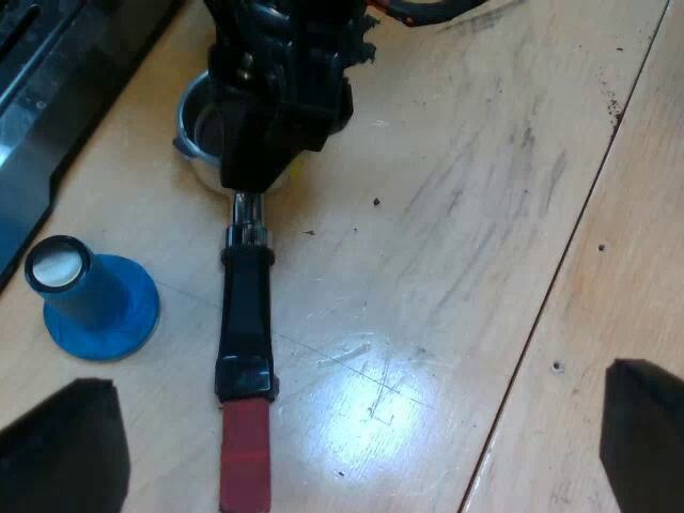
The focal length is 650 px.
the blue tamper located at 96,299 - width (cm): 4.9
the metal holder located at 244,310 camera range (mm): 293
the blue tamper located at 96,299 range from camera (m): 0.265
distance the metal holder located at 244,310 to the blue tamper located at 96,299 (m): 0.062
